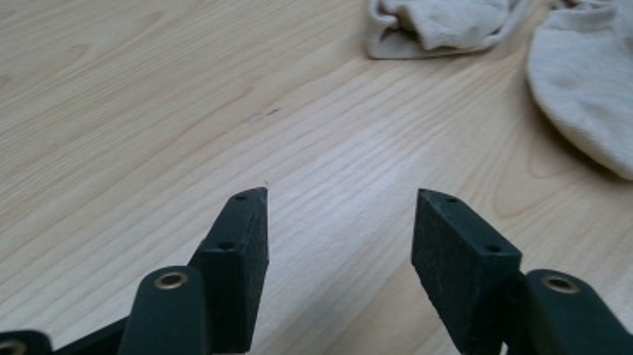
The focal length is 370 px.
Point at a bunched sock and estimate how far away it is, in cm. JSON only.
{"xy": [438, 21], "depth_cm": 19.8}
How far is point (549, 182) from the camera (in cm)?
16.0
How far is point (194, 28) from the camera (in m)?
0.22
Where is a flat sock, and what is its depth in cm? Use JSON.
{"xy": [602, 86], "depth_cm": 19.5}
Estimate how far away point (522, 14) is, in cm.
22.3
